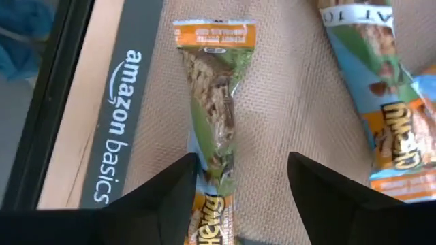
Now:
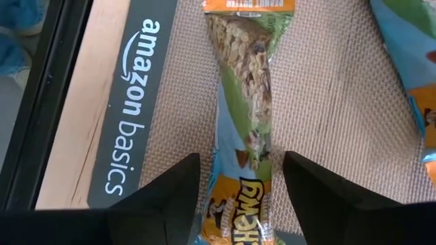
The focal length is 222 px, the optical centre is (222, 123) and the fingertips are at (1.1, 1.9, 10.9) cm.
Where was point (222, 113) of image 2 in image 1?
[191, 136]
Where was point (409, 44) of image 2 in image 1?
[357, 75]
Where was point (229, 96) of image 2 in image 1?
[195, 123]
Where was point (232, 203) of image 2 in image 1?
[198, 214]
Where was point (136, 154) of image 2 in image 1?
[120, 168]
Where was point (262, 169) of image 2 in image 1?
[223, 186]
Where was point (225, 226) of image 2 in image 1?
[191, 234]
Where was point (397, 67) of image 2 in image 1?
[352, 92]
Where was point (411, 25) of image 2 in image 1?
[358, 60]
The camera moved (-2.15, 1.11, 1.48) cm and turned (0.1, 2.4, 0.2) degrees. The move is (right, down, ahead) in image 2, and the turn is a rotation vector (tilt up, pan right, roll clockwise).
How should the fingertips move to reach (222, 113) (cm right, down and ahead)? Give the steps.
Match in image 1: (191, 136)
Lens distortion: small
Corrected for the turn = (191, 136) rotated by (-0.1, -2.4, -0.2) degrees = (182, 137)
Disparity in x = 182 - 222 = -40 px
Pixels from centre = 182 - 222 = -40 px
Depth = (focal length * move right - pixels from centre * move ahead) / disparity = (222 * (-2.15) - (-40) * 1.48) / (-40) = (-477.3 - (-59.2)) / (-40) = -418.1 / (-40) = 10.5 cm
Right of the camera = (x - centre x) * depth / focal length = (222 - 222) * 10.5 / 222 = 0.0 cm
Down from the camera = (y - centre y) * depth / focal length = (113 - 123) * 10.5 / 222 = -0.5 cm
Offset = (right, down, depth) - fingertips = (0.0, -0.5, 10.5) - (1.1, 1.9, 10.9) = (-1.1, -2.4, -0.4) cm
Between the fingers? no
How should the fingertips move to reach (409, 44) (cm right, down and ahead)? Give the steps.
Match in image 1: (357, 75)
Lens distortion: small
Corrected for the turn = (357, 75) rotated by (-0.1, -2.4, -0.2) degrees = (344, 76)
Disparity in x = 344 - 409 = -65 px
Pixels from centre = 344 - 222 = 122 px
Depth = (focal length * move right - pixels from centre * move ahead) / disparity = (222 * (-2.15) - 122 * 1.48) / (-65) = (-477.3 - 180.56) / (-65) = -657.86 / (-65) = 10.1 cm
Right of the camera = (x - centre x) * depth / focal length = (409 - 222) * 10.1 / 222 = 8.5 cm
Down from the camera = (y - centre y) * depth / focal length = (44 - 123) * 10.1 / 222 = -3.6 cm
Offset = (right, down, depth) - fingertips = (8.5, -3.6, 10.1) - (1.1, 1.9, 10.9) = (7.4, -5.5, -0.8) cm
Between the fingers? no
